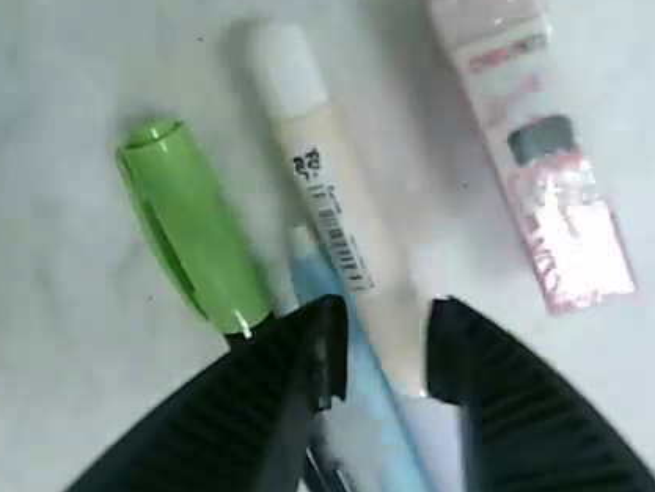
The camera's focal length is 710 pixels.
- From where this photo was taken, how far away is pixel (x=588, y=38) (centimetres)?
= 12.1
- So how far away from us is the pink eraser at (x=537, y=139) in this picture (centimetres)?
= 11.9
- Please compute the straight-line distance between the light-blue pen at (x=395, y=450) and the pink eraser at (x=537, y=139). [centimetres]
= 8.0
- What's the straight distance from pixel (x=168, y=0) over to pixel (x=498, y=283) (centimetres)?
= 8.3
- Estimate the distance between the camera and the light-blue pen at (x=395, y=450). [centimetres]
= 16.1
